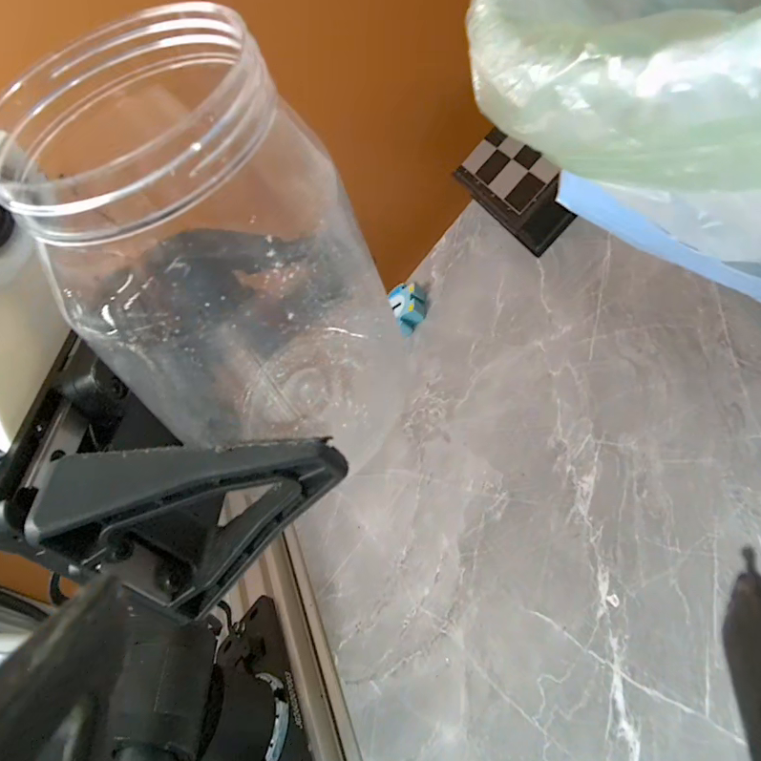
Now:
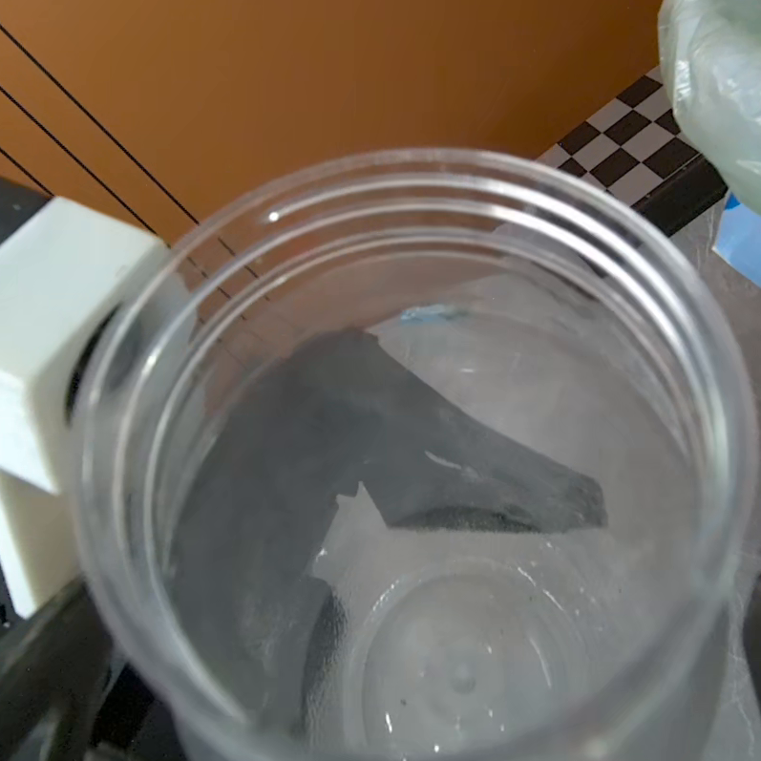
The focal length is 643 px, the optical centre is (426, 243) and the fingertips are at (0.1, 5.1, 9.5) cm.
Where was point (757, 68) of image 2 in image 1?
[507, 57]
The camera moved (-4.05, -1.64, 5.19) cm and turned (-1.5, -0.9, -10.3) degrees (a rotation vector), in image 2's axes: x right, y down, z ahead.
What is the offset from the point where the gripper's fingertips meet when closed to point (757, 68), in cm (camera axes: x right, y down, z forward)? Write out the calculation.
Match in image 1: (507, 57)
Lens distortion: small
Without the rotation = (507, 57) rotated by (1.5, 0.9, 10.3) degrees = (552, 57)
Parallax in x = 552 - 757 = -205 px
Pixels from centre = 552 - 426 = 126 px
Depth = (focal length · move right - pixels from centre · move ahead) / parallax = (643 · (-4.05) - 126 · 5.19) / (-205) = (-2604.15 - 653.94) / (-205) = -3258.09 / (-205) = 15.9 cm
Right of the camera ≈ 8.2 cm
Down from the camera ≈ -4.0 cm
Offset = (right, down, depth) - fingertips = (8.2, -4.0, 15.9) - (0.1, 5.1, 9.5) = (8.1, -9.1, 6.4) cm
Would the fingertips close on that exact spot? no
